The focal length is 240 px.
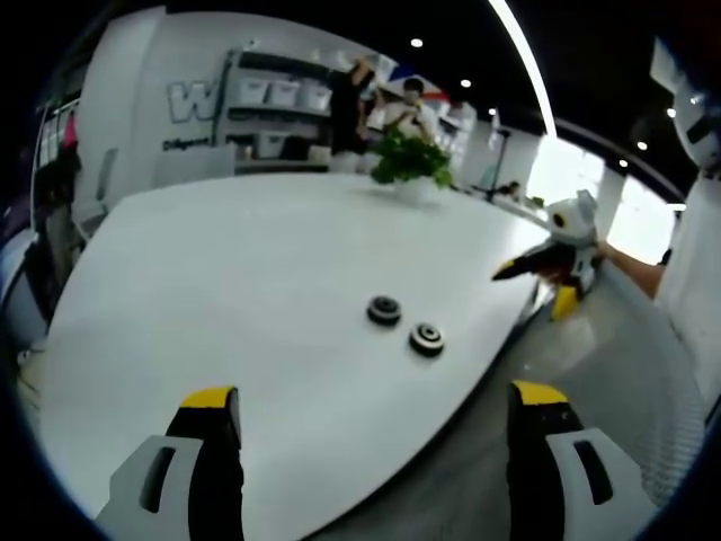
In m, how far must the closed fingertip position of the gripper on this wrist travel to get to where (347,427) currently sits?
0.092

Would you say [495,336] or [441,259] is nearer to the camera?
[495,336]

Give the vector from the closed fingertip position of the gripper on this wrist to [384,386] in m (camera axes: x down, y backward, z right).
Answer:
(0.048, -0.103, 0.013)

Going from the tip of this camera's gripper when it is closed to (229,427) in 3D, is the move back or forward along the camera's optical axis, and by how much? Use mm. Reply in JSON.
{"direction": "back", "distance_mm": 47}

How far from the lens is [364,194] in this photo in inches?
36.88

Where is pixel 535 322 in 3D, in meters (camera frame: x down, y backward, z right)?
(0.075, -0.322, 0.276)

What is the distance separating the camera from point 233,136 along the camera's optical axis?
1933 mm

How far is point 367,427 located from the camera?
177 millimetres

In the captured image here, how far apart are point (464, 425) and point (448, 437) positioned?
0.074ft

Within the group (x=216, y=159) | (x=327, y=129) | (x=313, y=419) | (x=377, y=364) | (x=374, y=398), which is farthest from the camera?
(x=327, y=129)

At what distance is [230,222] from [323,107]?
6.876ft

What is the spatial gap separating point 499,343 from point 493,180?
81.27 inches

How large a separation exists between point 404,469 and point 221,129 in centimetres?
235.9

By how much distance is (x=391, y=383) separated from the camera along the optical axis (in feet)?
0.731

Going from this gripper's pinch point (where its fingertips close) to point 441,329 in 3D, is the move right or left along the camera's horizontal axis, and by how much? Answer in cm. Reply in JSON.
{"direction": "right", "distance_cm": 8.6}

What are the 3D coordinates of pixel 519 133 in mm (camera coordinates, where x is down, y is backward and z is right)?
(-3054, -3654, 3213)

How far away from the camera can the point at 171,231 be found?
1.301 ft

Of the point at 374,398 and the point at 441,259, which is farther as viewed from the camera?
the point at 441,259

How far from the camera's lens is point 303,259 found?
39.7 cm

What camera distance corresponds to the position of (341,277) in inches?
14.62

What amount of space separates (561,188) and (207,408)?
5.386 metres

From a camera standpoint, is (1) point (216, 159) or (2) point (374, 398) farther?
(1) point (216, 159)

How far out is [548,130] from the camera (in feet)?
9.970

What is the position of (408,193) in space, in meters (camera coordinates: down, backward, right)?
(-0.340, -0.919, 0.162)

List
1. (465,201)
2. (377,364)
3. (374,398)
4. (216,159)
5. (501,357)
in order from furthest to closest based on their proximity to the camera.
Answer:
(465,201) → (216,159) → (501,357) → (377,364) → (374,398)

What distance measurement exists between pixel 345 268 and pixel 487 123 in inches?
213.73

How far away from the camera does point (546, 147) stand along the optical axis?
332.0cm
